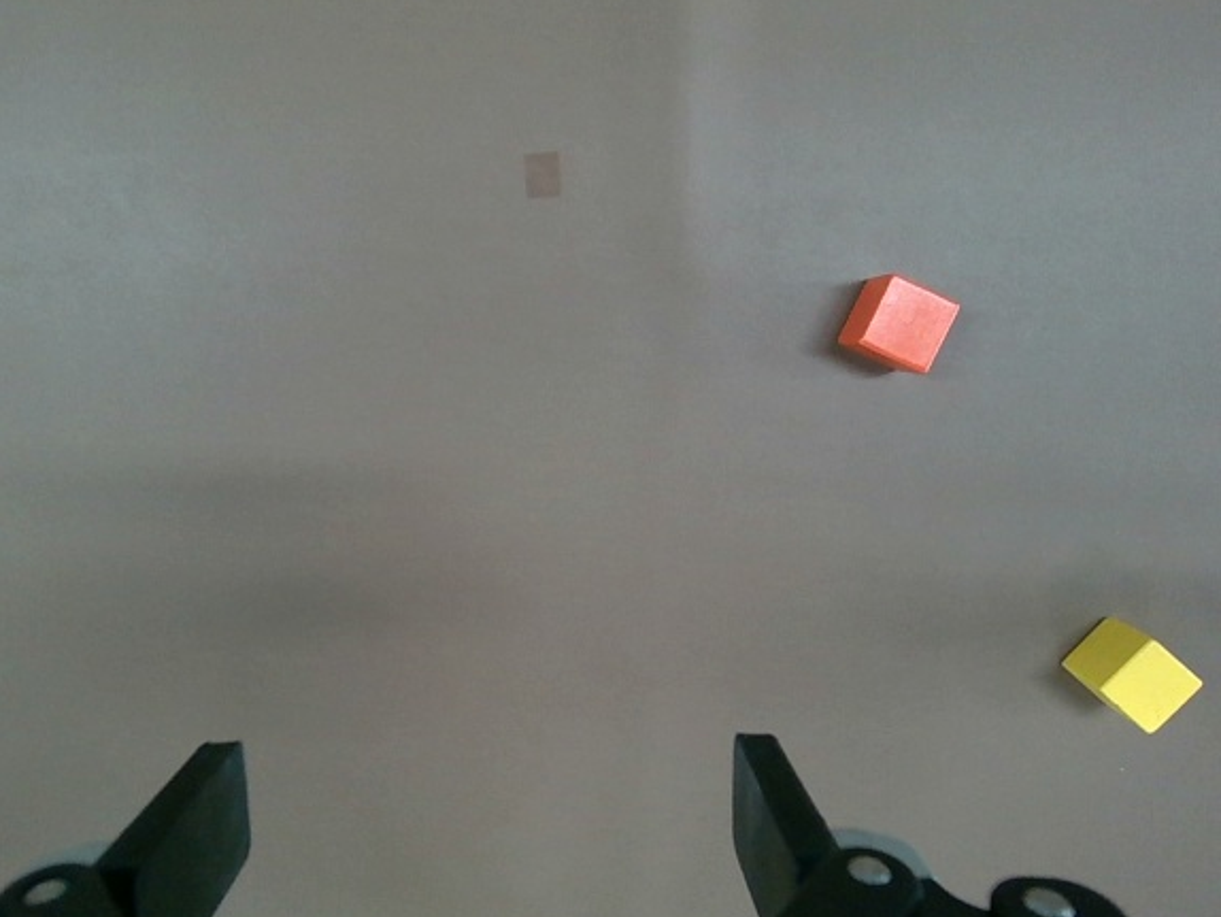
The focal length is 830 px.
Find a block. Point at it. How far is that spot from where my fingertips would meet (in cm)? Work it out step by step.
Where the fingertips would meet: pixel (495, 753), depth ≈ 16.4 cm
Block: pixel (1132, 675), depth ≈ 55.3 cm
Forward = object depth - fingertip depth = 55.3 - 16.4 = 38.9 cm
Right of the fingertips ≈ 40.7 cm
Down from the fingertips ≈ 9.6 cm
Straight-line distance = √(forward² + right² + down²) = √(38.9² + 40.7² + 9.6²) = 57.1 cm
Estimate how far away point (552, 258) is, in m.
0.57
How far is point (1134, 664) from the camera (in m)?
0.55
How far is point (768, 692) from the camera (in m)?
0.61
